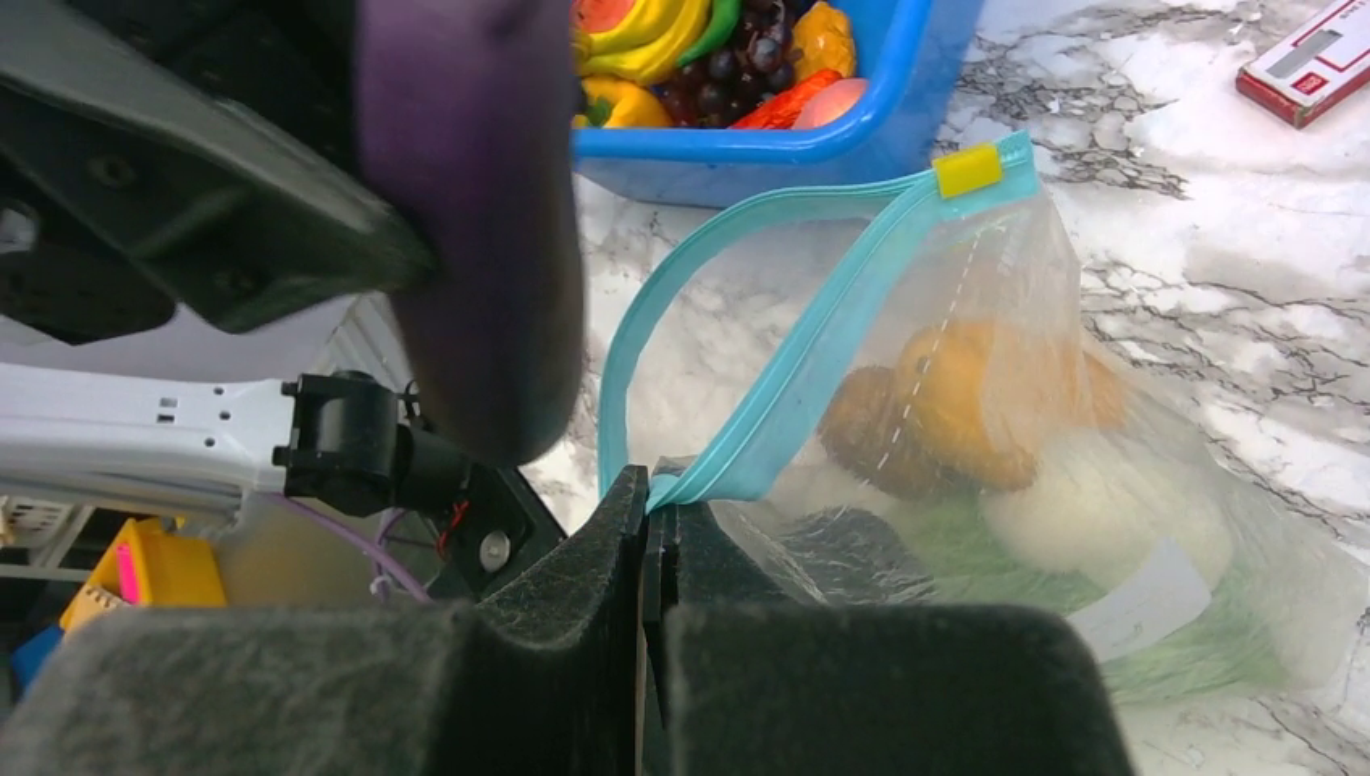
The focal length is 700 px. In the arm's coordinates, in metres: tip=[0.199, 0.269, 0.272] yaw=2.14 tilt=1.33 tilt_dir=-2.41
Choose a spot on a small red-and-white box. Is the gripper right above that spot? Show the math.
Small red-and-white box: pixel (1311, 71)
Spot straight below the gripper: (947, 600)
Gap right in the image ≈ 0.202 m
Gap up in the image ≈ 0.217 m
Image right, in the arm's axes = (cos(yaw), sin(yaw)) = (cos(2.14), sin(2.14)) = (-0.539, 0.842)
Image up, in the arm's axes = (-sin(yaw), cos(yaw)) = (-0.842, -0.539)
Move = gap right * image right + gap up * image up = 0.202 * (-0.539, 0.842) + 0.217 * (-0.842, -0.539) = (-0.292, 0.053) m
Goal = tip + move = (0.199, 0.269) + (-0.292, 0.053) = (-0.093, 0.322) m
Distance to move = sqrt((-0.292)^2 + 0.053^2) = 0.297 m
Lined up (within 0.02 m)? 0.297 >= 0.02, so no
